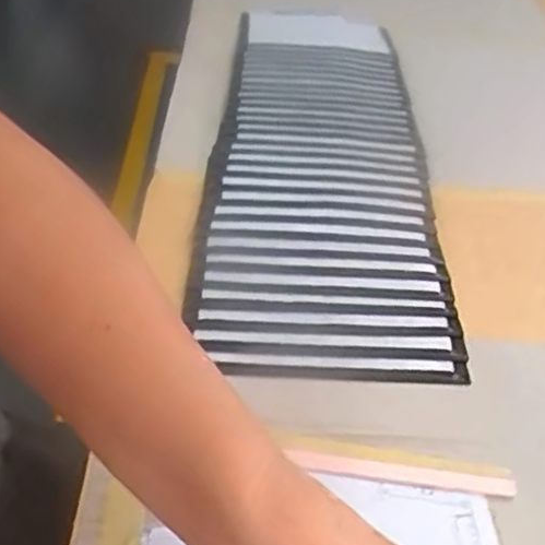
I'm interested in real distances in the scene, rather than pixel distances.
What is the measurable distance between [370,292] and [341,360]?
62 millimetres

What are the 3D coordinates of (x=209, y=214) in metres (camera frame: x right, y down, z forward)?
(-0.045, -0.041, 0.503)

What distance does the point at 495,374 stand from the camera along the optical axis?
16.19 inches

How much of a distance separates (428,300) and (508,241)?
169 millimetres

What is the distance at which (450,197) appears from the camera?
594 millimetres

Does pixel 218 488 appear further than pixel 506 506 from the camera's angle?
No

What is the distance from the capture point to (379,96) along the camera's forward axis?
2.249 ft

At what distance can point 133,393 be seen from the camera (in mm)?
259

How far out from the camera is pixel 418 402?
1.296 ft

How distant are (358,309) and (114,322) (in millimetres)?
211

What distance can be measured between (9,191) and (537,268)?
1.420ft

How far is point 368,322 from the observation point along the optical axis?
1.442 ft

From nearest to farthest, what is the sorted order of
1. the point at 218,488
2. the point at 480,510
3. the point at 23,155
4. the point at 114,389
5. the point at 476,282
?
the point at 218,488 < the point at 114,389 < the point at 23,155 < the point at 480,510 < the point at 476,282

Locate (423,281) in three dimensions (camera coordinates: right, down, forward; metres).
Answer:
(0.101, 0.006, 0.467)

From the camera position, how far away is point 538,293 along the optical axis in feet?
1.918

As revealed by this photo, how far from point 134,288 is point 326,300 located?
19.4 centimetres

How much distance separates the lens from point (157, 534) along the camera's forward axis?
321 millimetres

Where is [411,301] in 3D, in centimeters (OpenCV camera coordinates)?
(9.1, 1.9, 45.5)

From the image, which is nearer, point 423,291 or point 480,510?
point 480,510

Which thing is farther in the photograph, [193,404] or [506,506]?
[506,506]

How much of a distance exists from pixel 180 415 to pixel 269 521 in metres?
0.050

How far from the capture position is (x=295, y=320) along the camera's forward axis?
44.0 cm

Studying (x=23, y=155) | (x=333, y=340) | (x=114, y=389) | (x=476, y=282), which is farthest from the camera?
(x=476, y=282)
